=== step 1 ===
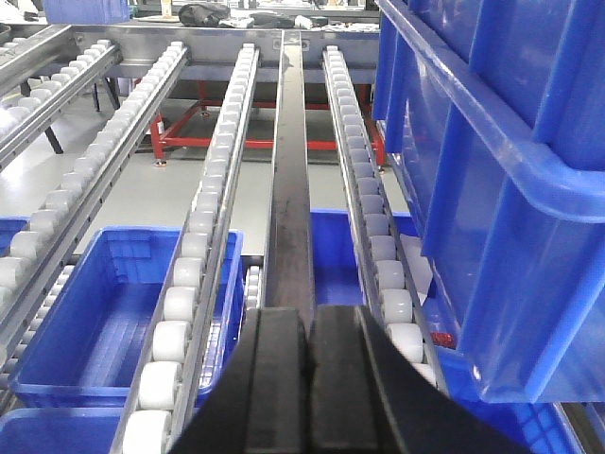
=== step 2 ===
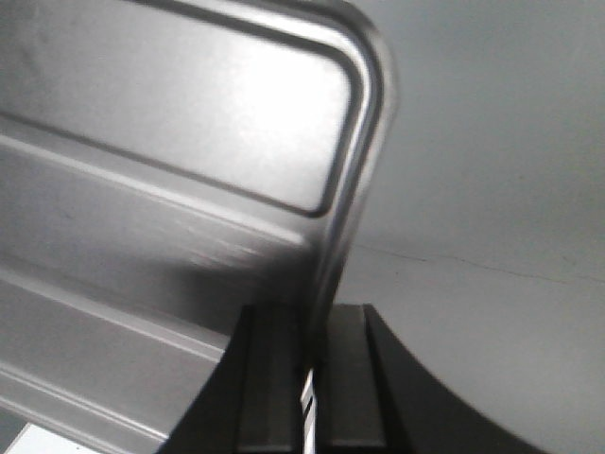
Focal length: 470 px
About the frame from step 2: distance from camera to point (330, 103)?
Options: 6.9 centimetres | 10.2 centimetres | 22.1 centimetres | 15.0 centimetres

10.2 centimetres

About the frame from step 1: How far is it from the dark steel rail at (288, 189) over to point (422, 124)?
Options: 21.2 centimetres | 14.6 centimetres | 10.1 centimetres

14.6 centimetres

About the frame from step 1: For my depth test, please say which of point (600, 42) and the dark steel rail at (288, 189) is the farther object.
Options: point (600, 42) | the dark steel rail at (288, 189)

the dark steel rail at (288, 189)

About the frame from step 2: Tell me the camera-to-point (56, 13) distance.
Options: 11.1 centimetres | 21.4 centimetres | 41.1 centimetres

11.1 centimetres

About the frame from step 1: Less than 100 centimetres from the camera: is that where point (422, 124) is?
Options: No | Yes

Yes

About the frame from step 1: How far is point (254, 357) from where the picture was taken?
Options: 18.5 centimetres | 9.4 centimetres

9.4 centimetres

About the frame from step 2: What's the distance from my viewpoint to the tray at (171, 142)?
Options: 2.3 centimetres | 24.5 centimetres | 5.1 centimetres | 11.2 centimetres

11.2 centimetres

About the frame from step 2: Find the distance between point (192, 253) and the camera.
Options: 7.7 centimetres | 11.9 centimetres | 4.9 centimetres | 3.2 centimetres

11.9 centimetres

